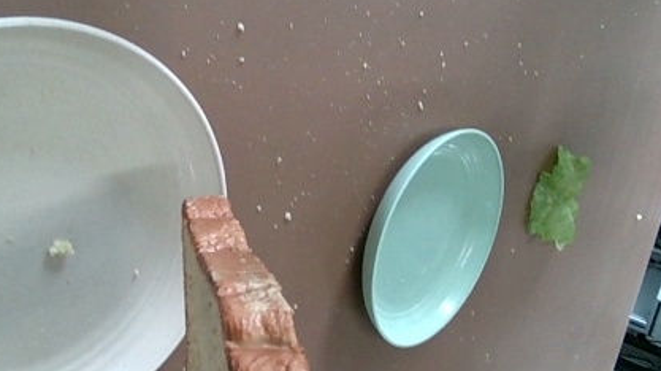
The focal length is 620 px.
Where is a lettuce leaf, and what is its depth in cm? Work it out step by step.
Location: (560, 197)
Opposite edges: (547, 242), (567, 149)
Apparent size = sqrt((567 - 547)^2 + (242 - 149)^2) = 95 px
Actual size ≈ 12.1 cm
Distance = focal length * actual size / apparent size = 620 * 12.1 / 95 = 79.0 cm
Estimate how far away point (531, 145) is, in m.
0.680
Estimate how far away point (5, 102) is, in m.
0.250
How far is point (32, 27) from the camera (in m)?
0.241
